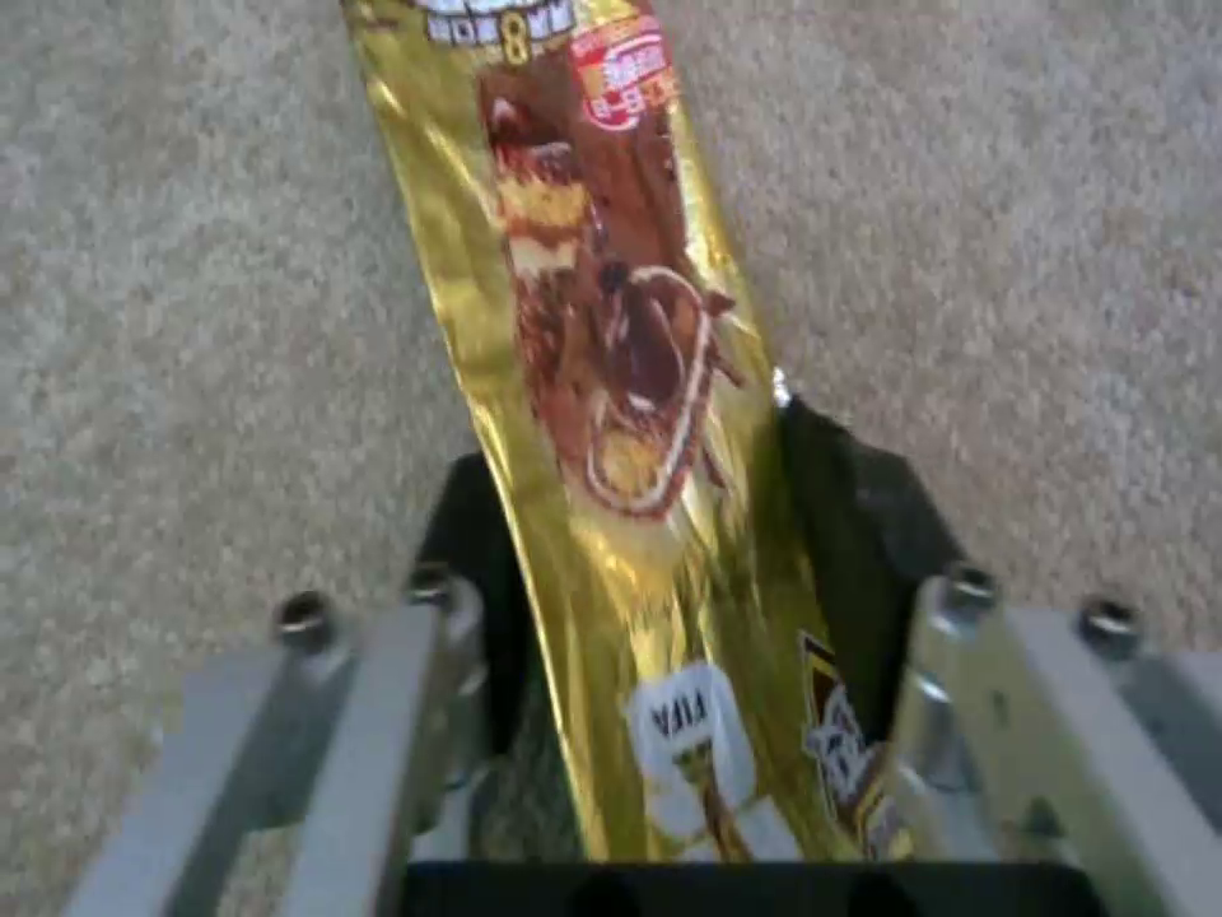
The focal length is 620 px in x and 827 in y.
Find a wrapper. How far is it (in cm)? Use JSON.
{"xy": [592, 301], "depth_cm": 10.9}
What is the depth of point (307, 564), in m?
0.108
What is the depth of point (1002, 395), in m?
0.123
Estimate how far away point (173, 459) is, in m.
0.115
